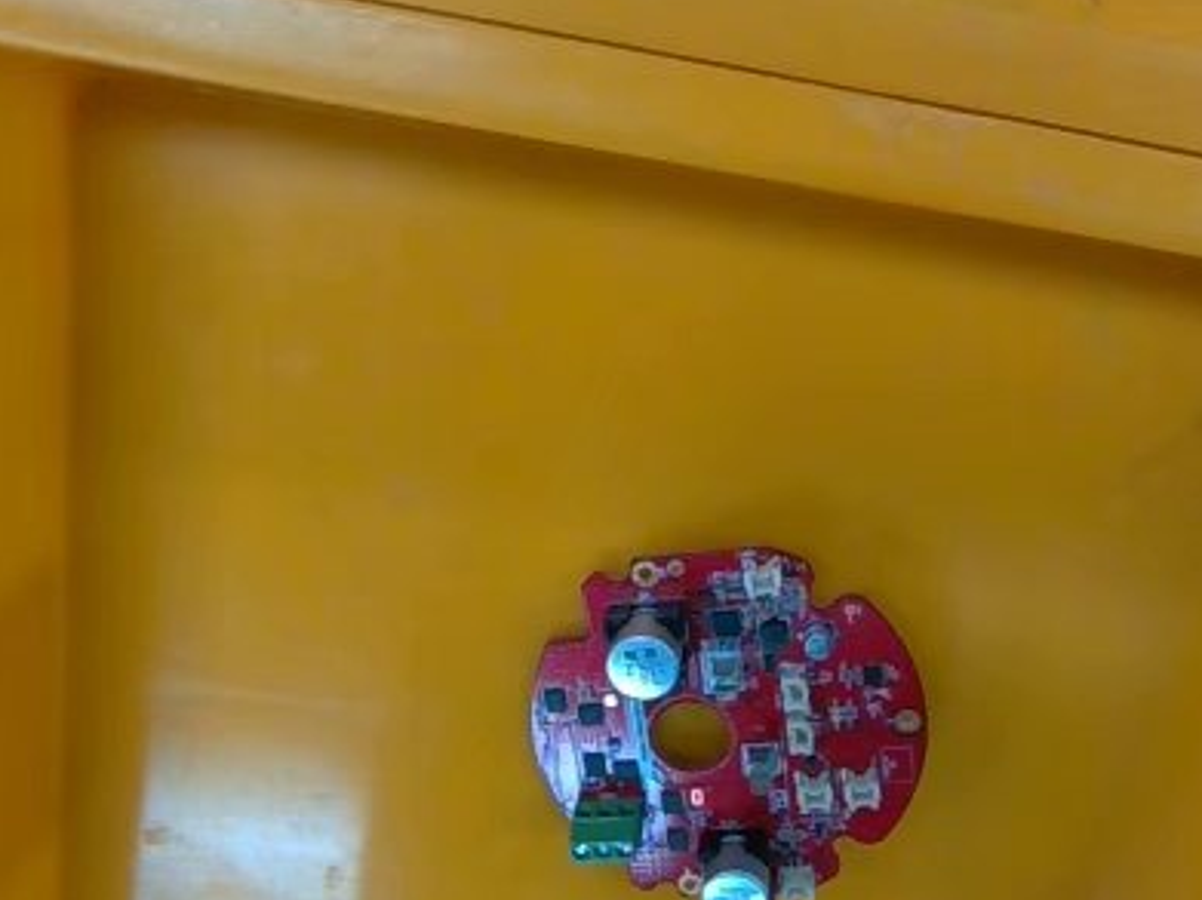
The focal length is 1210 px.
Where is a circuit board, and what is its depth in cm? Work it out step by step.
Position in the image: (819, 729)
Endpoints: (533, 688), (924, 756)
Size in pixels = sqrt((924 - 533)^2 + (756 - 688)^2) = 397 px
Actual size: about 9.2 cm
Depth = focal length * actual size / size in pixels = 1210 * 9.2 / 397 = 28.0 cm
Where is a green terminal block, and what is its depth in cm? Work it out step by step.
Position in the image: (597, 824)
Endpoints: (573, 829), (640, 829)
Size in pixels = 640 - 573 = 67 px
Actual size: about 1.6 cm
Depth = focal length * actual size / size in pixels = 1210 * 1.6 / 67 = 28.9 cm
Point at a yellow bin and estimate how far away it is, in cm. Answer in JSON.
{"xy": [1034, 185], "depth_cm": 19.0}
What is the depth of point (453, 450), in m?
0.27
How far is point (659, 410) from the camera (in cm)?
26.5
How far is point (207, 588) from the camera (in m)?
0.27
